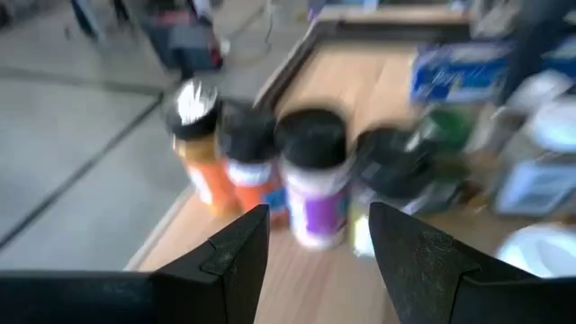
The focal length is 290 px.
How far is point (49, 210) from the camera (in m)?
1.50
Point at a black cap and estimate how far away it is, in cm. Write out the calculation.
Location: (310, 129)
Edges: (275, 137), (346, 137)
Apparent size = 346 - 275 = 71 px
Real size ≈ 3.9 cm
Distance from the camera = focal length × real size / apparent size = 290 × 3.9 / 71 = 15.9 cm
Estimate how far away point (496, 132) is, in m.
0.26
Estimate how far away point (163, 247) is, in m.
0.25
